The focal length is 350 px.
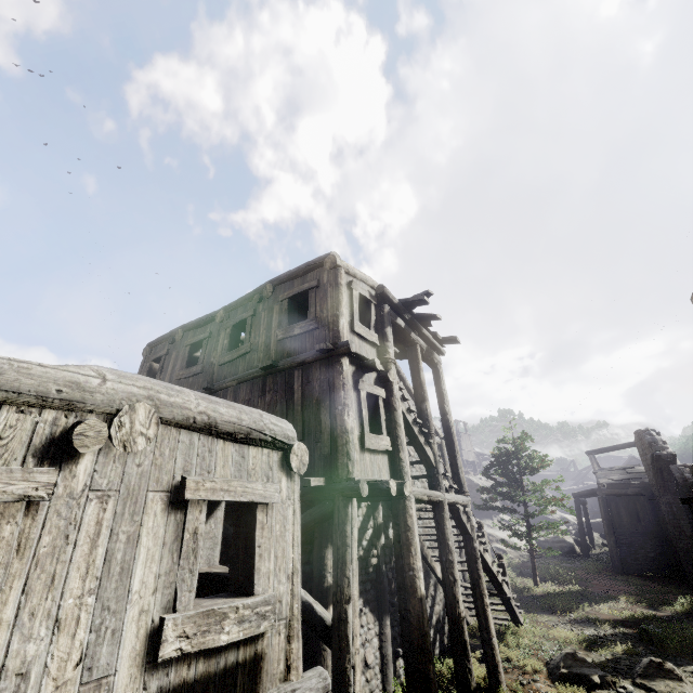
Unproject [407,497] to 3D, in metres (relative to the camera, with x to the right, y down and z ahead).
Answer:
(1.39, 3.44, 7.89)

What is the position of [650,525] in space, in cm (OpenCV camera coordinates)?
(1949, 1150, 2223)

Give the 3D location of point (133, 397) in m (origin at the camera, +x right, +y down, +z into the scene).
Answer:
(-1.96, 0.47, 3.20)

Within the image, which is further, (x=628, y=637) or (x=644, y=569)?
(x=644, y=569)

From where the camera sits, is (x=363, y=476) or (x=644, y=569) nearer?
(x=363, y=476)

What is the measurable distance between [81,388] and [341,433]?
184 inches

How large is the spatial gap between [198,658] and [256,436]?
2.08m

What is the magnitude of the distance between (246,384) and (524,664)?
12043mm

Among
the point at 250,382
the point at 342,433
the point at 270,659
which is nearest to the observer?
the point at 270,659

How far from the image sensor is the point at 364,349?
8.88 metres

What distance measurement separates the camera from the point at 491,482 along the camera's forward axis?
122 ft

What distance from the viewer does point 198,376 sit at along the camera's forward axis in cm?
1059

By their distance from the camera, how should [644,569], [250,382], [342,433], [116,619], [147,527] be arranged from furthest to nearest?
1. [644,569]
2. [250,382]
3. [342,433]
4. [147,527]
5. [116,619]

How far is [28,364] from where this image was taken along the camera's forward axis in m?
2.65

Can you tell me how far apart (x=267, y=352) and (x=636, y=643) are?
16.2 meters

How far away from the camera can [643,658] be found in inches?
400

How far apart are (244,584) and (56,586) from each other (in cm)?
186

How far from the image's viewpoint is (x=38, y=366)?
8.86 ft

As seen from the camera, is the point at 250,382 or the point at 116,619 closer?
the point at 116,619

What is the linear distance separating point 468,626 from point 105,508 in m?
15.9

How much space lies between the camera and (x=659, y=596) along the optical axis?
57.2 feet

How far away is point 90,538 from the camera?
106 inches

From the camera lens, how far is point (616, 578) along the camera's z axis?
20.7m
